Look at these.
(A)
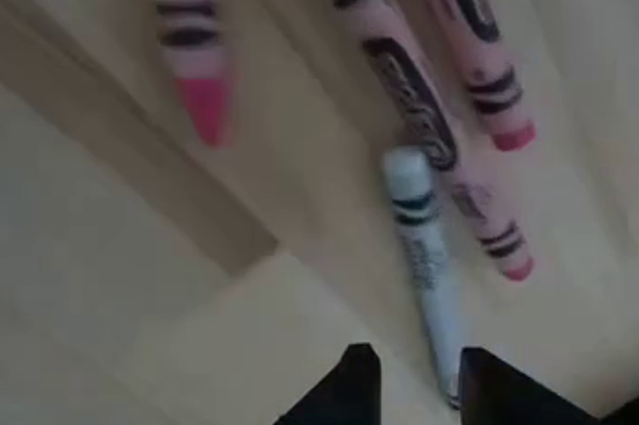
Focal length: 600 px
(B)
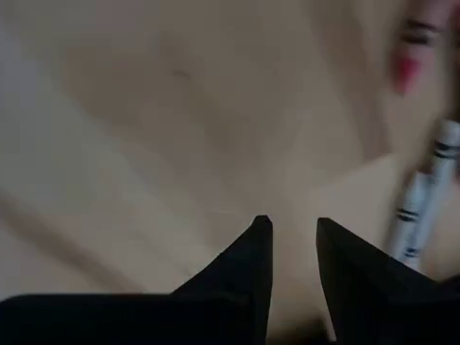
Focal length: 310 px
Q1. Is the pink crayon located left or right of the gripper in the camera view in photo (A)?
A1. Left.

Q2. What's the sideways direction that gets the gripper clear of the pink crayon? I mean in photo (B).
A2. Left.

